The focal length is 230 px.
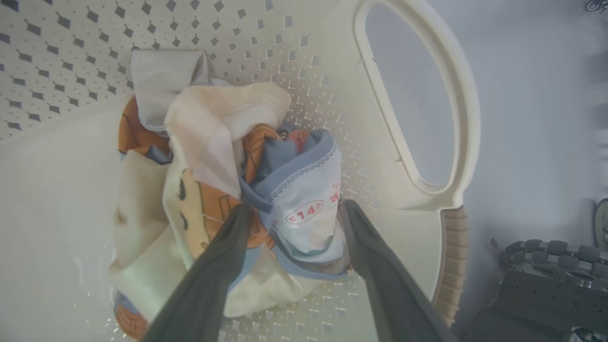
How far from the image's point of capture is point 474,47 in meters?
0.34

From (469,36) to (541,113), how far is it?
0.639ft

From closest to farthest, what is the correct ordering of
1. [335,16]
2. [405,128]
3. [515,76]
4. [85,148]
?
1. [335,16]
2. [85,148]
3. [405,128]
4. [515,76]

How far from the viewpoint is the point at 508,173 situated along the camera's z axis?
0.33 m

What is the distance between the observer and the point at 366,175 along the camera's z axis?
162 mm

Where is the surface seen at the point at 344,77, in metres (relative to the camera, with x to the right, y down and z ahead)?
(0.024, -0.051, 0.134)

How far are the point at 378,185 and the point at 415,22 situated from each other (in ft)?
0.32

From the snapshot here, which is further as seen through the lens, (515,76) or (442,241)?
(515,76)

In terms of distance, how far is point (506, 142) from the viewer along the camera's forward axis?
1.107 feet

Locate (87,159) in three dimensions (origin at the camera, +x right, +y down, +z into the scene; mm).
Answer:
(-149, -4, 156)

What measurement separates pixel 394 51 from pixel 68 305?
39.3 centimetres

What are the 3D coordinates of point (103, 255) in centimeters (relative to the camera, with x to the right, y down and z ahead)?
(-15.0, 6.8, 16.9)

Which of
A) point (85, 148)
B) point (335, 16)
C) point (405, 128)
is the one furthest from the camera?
point (405, 128)

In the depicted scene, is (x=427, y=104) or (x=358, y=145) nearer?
(x=358, y=145)

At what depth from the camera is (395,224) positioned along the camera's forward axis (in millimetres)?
156

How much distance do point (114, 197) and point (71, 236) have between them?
0.127ft

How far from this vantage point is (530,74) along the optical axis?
37.9 cm

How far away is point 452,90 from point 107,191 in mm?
233

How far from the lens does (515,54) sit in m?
0.37

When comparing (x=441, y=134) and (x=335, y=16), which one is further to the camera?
(x=441, y=134)

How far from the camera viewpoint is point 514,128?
0.35m

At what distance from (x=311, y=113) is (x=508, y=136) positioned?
348 mm

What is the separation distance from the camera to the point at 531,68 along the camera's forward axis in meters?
0.38
